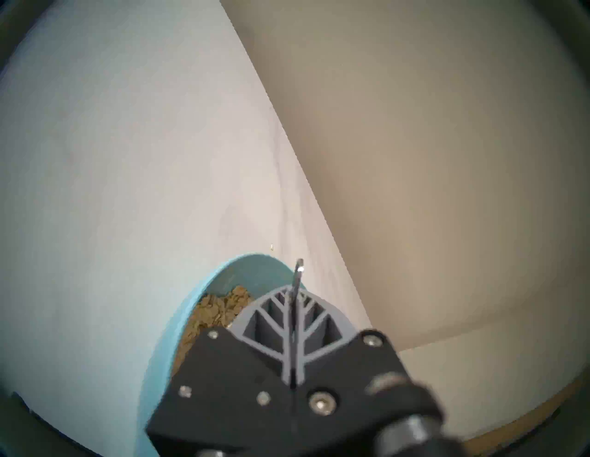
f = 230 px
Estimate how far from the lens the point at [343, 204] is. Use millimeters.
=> I'd estimate 936 millimetres.
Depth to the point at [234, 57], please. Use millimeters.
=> Somewhere near 504 millimetres.
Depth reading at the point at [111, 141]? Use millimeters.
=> About 133 millimetres.
